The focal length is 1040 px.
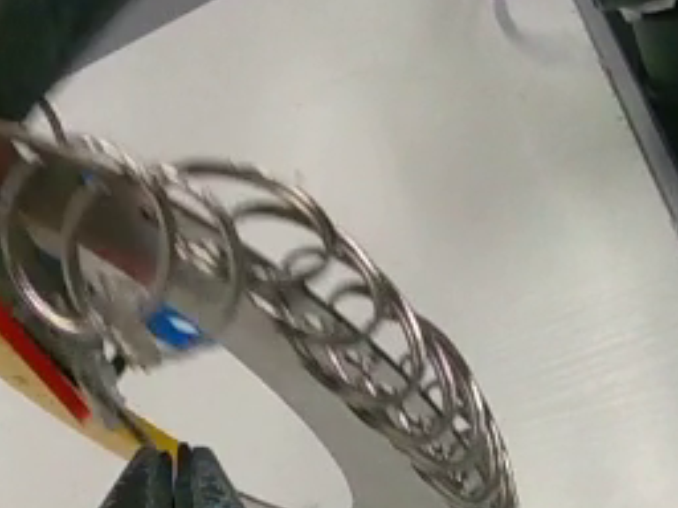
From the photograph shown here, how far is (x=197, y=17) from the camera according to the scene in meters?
0.730

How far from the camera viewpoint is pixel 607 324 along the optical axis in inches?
18.47

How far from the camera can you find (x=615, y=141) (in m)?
0.524

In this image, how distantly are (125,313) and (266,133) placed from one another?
51.3 cm

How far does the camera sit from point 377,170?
1.896ft

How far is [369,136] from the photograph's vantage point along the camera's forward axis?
59.5 cm

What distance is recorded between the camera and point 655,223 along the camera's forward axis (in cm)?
48.9

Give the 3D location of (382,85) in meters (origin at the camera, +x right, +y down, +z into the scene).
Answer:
(0.023, -0.095, 0.615)

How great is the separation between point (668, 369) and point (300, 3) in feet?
1.181

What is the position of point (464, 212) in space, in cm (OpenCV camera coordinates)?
(6.1, -1.9, 53.6)

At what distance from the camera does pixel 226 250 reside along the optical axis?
4.70 inches

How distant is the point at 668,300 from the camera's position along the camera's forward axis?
1.526 ft

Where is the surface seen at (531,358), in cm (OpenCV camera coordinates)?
(8.3, 4.7, 47.4)

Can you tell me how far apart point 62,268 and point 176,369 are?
1.443 feet

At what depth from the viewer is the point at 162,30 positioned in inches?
29.32
